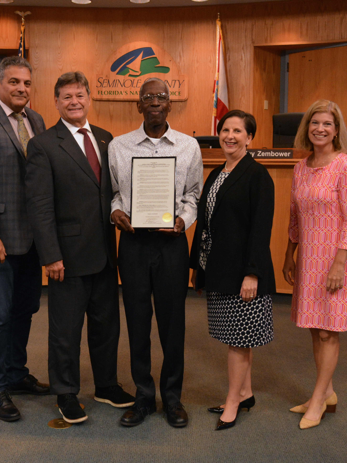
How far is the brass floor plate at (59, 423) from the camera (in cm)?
235.7
